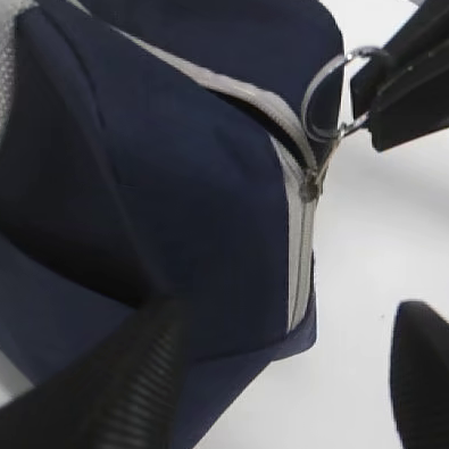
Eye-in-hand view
- Are my finger tips less than 0.1 m off from the bag seen at column 140, row 164?
- Yes.
